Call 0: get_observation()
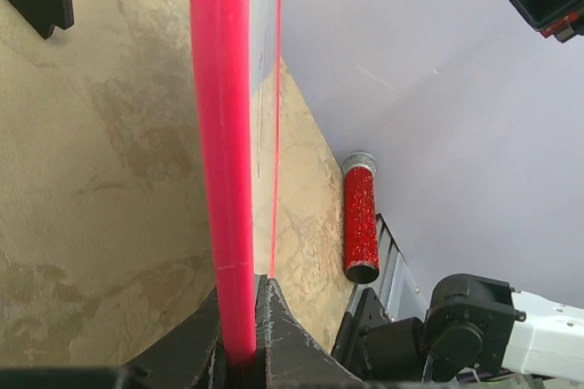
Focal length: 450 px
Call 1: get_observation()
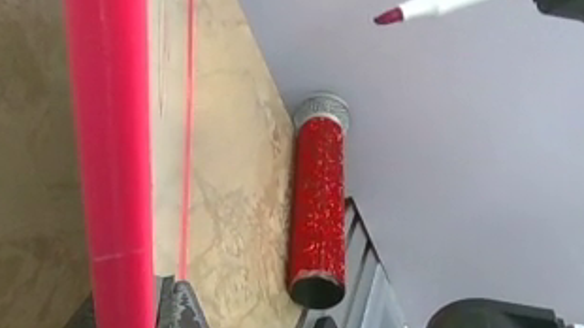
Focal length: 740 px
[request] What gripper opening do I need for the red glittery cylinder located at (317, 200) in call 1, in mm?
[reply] about 42 mm
